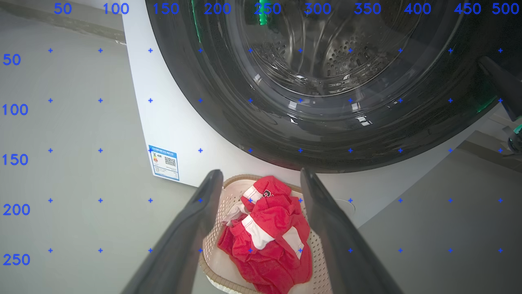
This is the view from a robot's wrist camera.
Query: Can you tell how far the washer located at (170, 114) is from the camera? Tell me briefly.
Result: 41.1cm from the camera.
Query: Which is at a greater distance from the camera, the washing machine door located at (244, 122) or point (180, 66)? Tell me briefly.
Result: the washing machine door located at (244, 122)
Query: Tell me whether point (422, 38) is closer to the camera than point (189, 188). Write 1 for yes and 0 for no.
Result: 1
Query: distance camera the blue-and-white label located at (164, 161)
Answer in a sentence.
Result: That's 52.3cm.
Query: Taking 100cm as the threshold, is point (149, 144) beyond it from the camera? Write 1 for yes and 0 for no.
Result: 0
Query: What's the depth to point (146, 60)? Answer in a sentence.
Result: The camera is 34.2cm from point (146, 60).
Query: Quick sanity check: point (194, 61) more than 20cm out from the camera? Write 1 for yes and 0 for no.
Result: 1
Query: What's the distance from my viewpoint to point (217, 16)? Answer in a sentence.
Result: I'd estimate 27.3cm.
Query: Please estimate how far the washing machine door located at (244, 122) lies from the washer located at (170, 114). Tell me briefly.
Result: About 17.5cm, straight-line.
